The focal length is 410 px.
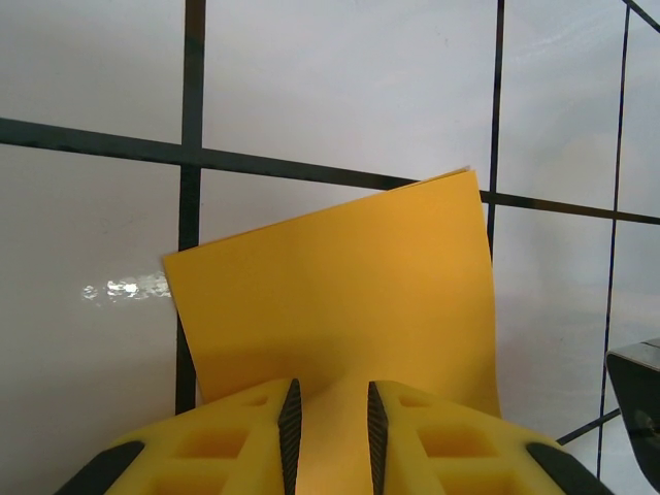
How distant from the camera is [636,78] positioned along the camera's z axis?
20.0 cm

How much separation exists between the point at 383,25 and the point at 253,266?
0.234 ft

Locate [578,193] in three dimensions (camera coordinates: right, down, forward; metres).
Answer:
(0.106, -0.024, 0.171)

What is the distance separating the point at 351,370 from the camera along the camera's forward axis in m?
0.105

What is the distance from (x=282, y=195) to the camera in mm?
92

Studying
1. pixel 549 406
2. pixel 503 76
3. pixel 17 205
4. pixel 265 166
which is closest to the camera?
pixel 17 205

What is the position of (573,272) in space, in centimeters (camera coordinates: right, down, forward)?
(10.5, 1.0, 17.3)

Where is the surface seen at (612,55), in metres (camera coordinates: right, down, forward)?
(0.128, -0.088, 0.183)

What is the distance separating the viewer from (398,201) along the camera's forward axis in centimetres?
11.2

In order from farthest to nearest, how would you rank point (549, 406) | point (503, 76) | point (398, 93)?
point (549, 406)
point (503, 76)
point (398, 93)

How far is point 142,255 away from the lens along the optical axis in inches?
2.98

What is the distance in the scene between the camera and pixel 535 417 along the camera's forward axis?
0.529 ft

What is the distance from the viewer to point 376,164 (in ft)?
0.351

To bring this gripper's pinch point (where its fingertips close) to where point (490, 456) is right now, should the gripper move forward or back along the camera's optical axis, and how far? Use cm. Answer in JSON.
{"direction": "back", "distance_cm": 3.2}

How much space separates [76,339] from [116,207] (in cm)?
2.4

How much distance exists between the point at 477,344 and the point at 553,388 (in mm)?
59

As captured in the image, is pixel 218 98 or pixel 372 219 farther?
pixel 372 219

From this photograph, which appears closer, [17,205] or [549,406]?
[17,205]

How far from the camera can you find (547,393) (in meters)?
0.165

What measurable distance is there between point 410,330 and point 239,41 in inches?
3.36

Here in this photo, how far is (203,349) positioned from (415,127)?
80 mm

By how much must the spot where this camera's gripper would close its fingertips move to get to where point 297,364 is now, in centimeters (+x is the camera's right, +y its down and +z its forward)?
(-0.9, -0.7, 0.2)

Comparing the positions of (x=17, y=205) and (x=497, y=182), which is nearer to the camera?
(x=17, y=205)

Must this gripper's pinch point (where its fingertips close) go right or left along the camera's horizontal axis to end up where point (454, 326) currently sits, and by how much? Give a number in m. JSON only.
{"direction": "right", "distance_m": 0.038}

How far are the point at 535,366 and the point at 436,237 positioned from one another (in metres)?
0.079

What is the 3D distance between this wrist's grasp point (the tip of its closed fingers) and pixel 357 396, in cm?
1.5

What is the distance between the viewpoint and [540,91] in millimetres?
151
